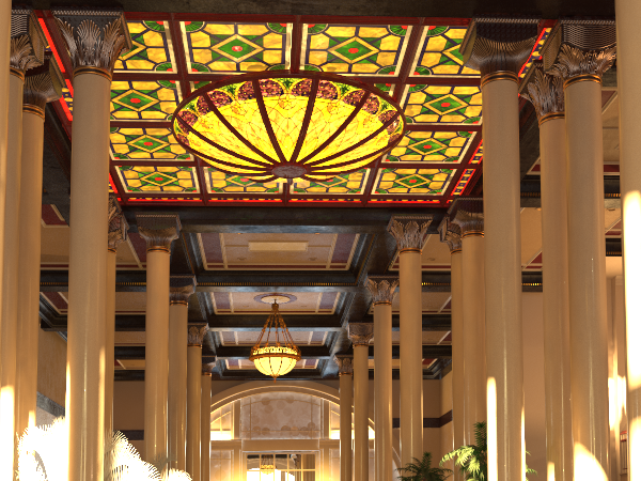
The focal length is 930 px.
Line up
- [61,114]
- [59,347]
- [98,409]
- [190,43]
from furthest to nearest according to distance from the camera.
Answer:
[59,347] > [61,114] > [190,43] > [98,409]

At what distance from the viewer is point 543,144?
1039 cm

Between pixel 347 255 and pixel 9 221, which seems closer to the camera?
pixel 9 221

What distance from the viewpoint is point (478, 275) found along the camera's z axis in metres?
14.0

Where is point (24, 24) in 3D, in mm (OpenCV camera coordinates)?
(-2778, -1939, 9267)

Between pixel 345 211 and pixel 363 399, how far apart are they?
24.6 feet

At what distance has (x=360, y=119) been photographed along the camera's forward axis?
11675 millimetres

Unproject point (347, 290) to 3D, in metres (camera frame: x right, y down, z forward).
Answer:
(0.56, 1.02, 19.28)

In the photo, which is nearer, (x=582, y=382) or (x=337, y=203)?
(x=582, y=382)

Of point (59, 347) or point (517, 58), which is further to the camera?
point (59, 347)

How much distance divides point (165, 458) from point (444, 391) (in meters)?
17.6

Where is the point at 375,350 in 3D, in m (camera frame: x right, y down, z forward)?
(1.08, 2.09, 17.94)

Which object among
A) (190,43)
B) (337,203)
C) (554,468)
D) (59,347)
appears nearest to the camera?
(554,468)

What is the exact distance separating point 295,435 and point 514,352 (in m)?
21.9

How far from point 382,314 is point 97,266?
992 centimetres

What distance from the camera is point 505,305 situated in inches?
349

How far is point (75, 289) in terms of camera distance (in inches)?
342

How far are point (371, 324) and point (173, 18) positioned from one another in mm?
13011

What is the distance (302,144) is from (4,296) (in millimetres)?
4436

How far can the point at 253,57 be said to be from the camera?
35.6ft

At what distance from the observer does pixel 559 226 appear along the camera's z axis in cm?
1002

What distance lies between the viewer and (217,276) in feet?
61.9

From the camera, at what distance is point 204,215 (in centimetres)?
1527
